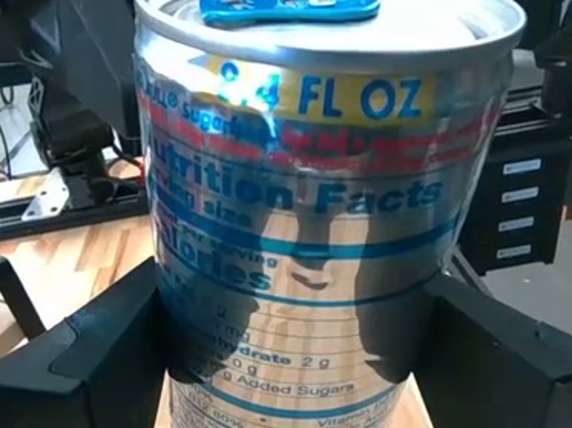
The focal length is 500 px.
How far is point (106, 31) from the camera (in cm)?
9.1
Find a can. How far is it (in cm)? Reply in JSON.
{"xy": [319, 117], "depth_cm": 5.6}
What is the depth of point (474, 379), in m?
0.07
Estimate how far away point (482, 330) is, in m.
0.07
